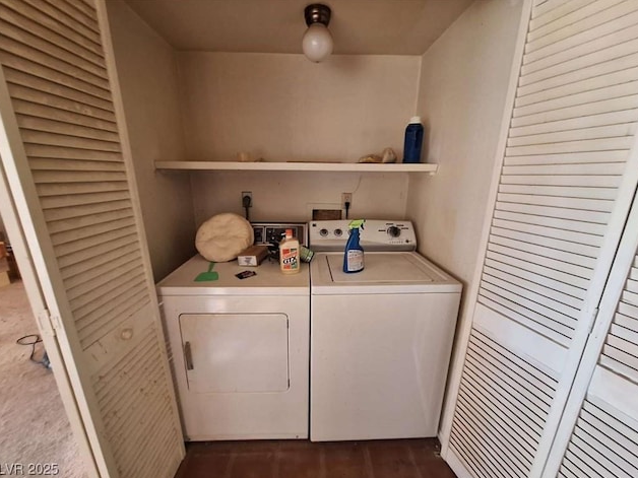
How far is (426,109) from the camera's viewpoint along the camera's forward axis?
1732 mm

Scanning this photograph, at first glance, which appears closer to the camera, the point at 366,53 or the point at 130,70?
the point at 130,70

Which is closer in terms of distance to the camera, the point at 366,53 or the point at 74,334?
the point at 74,334

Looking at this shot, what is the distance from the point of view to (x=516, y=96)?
973mm

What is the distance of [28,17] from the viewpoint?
682 mm

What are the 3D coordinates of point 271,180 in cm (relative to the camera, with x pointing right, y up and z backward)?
(-35, 44, -195)

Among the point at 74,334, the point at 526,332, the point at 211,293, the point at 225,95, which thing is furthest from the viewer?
the point at 225,95

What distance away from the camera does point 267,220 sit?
2016 mm

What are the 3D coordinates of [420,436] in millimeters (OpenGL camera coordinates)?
(592, -1161, -1528)

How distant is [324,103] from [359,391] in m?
1.85

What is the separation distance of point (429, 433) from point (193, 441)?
1380mm

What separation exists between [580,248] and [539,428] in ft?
2.14

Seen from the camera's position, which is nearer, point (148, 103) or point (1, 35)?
point (1, 35)

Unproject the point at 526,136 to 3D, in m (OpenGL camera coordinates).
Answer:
(0.75, 0.37, -0.94)

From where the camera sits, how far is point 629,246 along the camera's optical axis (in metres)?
0.69

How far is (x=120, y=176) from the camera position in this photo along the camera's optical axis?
3.28 ft

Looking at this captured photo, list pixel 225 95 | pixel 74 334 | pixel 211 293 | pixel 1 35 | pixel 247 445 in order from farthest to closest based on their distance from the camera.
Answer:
pixel 225 95 > pixel 247 445 > pixel 211 293 > pixel 74 334 > pixel 1 35

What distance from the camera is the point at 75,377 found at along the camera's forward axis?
807mm

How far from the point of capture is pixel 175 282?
4.27 ft

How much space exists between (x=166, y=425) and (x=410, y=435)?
1.33m

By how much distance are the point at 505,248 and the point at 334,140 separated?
1329 mm

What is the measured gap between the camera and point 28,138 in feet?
2.27

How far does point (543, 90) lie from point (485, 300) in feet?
2.67
